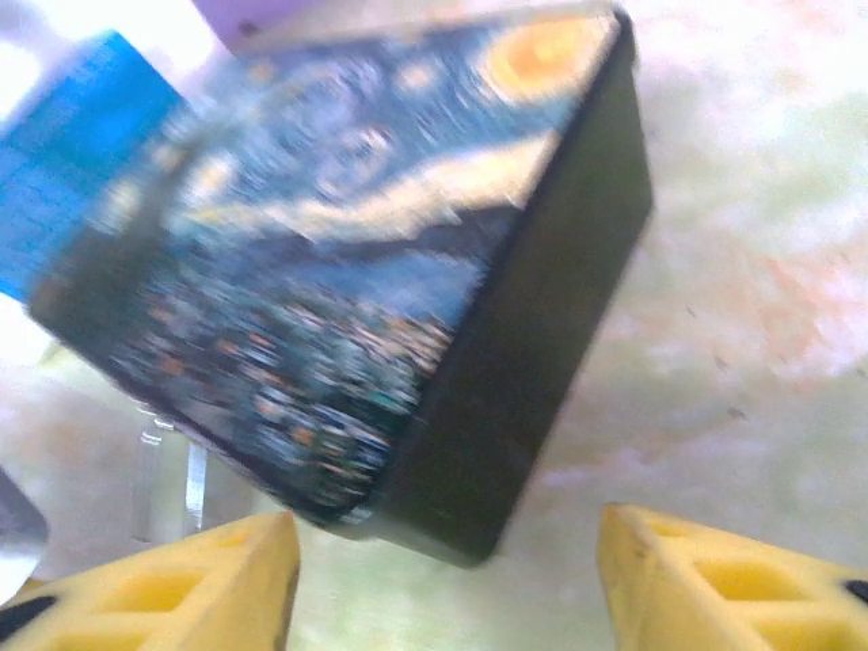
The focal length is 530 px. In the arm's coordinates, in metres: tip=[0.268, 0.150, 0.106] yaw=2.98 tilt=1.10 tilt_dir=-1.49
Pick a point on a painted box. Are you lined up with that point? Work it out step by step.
Painted box: pixel (350, 267)
Spot straight below the gripper: (581, 601)
Error right in the picture ~ -0.035 m
Error up in the picture ~ 0.082 m
Picture right, in the arm's axes = (cos(yaw), sin(yaw)) = (cos(2.98), sin(2.98)) = (-0.987, 0.161)
Picture up, in the arm's axes = (-sin(yaw), cos(yaw)) = (-0.161, -0.987)
Move = error right * picture right + error up * picture up = -0.035 * (-0.987, 0.161) + 0.082 * (-0.161, -0.987) = (0.021, -0.087) m
Goal = tip + move = (0.268, 0.150) + (0.021, -0.087) = (0.289, 0.063) m
Length of the move = sqrt(0.021**2 + (-0.087)**2) = 0.089 m
Lined up (within 0.02 m)? 0.089 >= 0.02, so no
